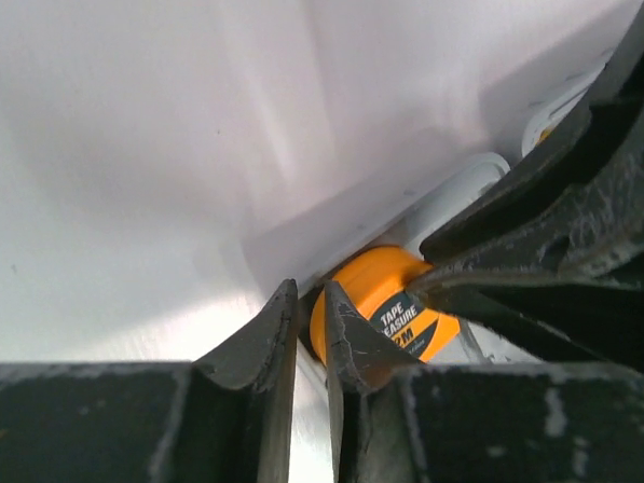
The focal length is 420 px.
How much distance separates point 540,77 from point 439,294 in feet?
0.442

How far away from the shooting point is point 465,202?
178 mm

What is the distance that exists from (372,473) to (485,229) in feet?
0.321

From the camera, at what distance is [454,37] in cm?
18.4

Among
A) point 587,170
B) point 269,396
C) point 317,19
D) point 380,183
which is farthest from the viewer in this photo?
point 380,183

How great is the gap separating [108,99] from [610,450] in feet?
0.523

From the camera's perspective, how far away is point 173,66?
147 millimetres

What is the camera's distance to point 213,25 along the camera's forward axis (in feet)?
0.489

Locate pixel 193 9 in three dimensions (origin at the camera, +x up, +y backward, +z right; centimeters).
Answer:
(8.2, -14.6, -4.5)

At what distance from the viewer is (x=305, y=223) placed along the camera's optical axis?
0.176 meters

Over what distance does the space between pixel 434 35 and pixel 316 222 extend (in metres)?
0.096

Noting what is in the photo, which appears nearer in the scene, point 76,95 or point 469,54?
point 76,95

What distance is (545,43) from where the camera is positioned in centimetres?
20.1

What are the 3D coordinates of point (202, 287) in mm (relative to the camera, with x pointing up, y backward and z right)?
(-18, -166, -47)

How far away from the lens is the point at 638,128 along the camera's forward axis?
2.60 inches

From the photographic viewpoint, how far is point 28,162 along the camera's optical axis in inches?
5.39

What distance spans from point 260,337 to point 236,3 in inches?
4.85

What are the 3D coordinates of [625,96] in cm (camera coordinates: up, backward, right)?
(2.9, -8.5, 6.1)

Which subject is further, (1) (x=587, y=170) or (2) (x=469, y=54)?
(2) (x=469, y=54)

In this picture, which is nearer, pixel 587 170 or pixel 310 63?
pixel 587 170

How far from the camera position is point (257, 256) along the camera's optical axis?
0.561ft

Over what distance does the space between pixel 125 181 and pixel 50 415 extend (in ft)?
0.432

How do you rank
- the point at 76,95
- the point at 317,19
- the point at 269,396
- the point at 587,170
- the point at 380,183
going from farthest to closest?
the point at 380,183 → the point at 317,19 → the point at 76,95 → the point at 587,170 → the point at 269,396
